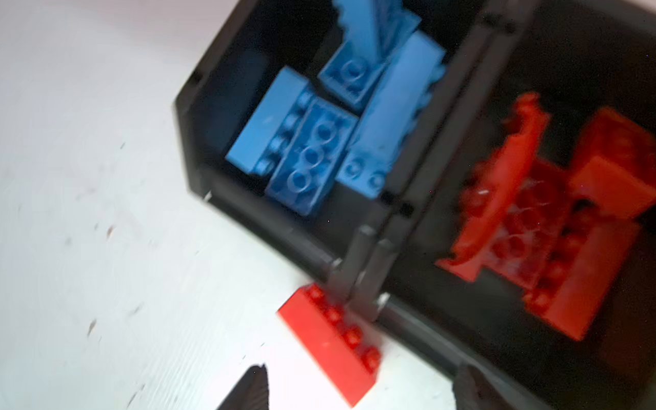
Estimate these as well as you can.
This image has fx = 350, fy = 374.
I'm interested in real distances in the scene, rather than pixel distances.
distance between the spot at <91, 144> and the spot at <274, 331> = 0.201 m.
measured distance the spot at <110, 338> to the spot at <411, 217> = 0.234 m.
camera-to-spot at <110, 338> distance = 0.264 m.
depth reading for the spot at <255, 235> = 0.208 m.
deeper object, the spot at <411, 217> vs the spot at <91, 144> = The spot at <91, 144>.
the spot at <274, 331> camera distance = 0.237 m.
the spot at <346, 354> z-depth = 0.200 m.
